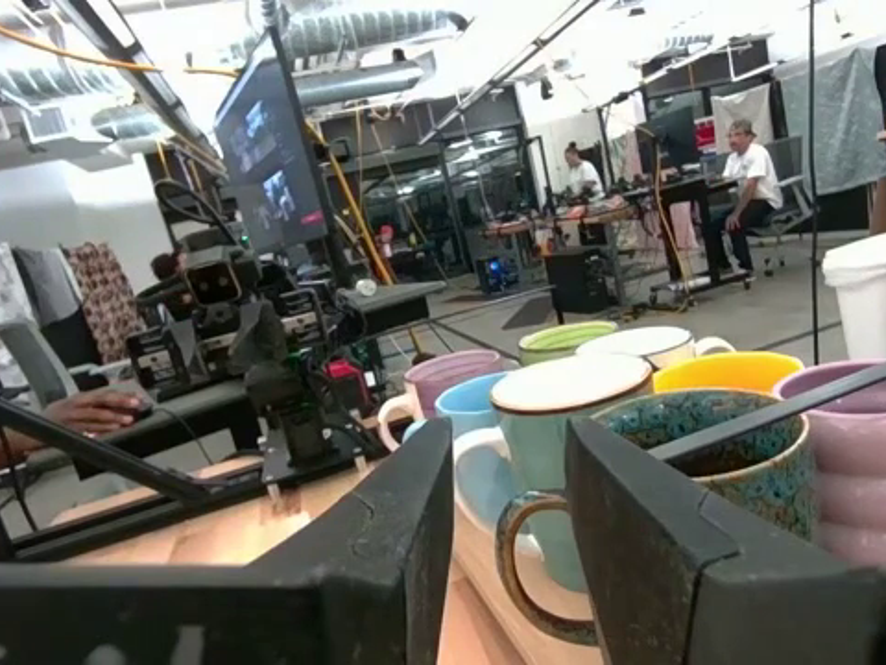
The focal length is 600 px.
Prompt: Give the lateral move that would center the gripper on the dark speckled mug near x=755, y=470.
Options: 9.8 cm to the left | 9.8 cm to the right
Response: 9.8 cm to the right

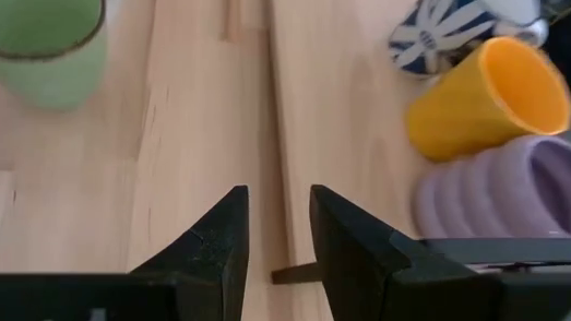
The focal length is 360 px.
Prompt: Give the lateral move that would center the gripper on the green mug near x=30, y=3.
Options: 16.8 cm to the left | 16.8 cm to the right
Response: 16.8 cm to the left

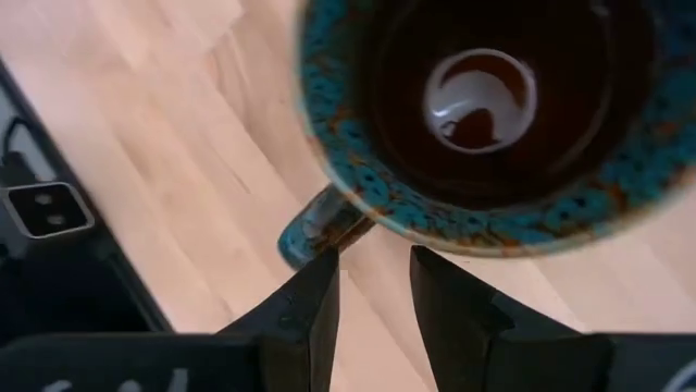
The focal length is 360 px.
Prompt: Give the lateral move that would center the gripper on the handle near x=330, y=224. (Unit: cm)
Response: 1.5 cm to the left

